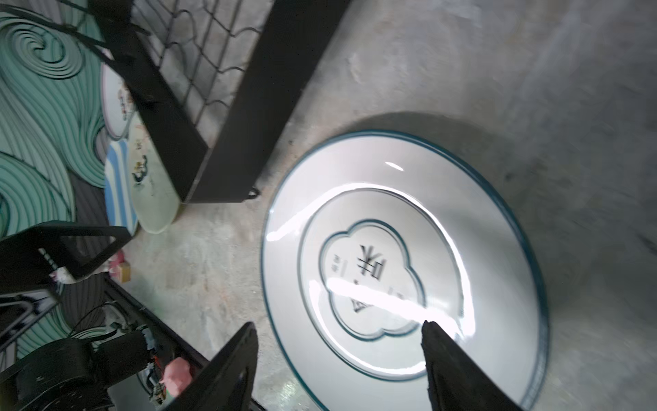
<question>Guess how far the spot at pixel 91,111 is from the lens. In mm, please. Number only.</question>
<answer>543</answer>
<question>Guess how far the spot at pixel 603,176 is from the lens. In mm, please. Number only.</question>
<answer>109</answer>
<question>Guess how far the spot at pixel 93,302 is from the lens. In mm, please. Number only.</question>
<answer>564</answer>
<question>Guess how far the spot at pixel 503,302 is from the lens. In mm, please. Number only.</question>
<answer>128</answer>
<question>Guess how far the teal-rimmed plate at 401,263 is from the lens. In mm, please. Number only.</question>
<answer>164</answer>
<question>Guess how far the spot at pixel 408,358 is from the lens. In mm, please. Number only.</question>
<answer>164</answer>
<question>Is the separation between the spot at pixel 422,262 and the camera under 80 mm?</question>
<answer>No</answer>
